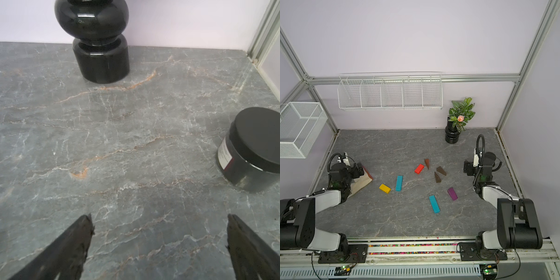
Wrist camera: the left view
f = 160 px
In the wrist camera image, the vertical offset of the vase at pixel (x=99, y=48) from the gripper's pointing line is 93 mm up.
To line the gripper up with the black jar at pixel (x=263, y=147) in its own frame, it must move 14 mm up.
To center on the black jar at pixel (x=263, y=147), the arm must translate right.
To grasp the vase at pixel (x=99, y=48), the jaws have to slide left.
The image puts the vase at pixel (x=99, y=48) at a depth of 245 mm.
Only counting the approach direction, the black jar at pixel (x=263, y=147) is forward of the fingertip plane by 64 mm.
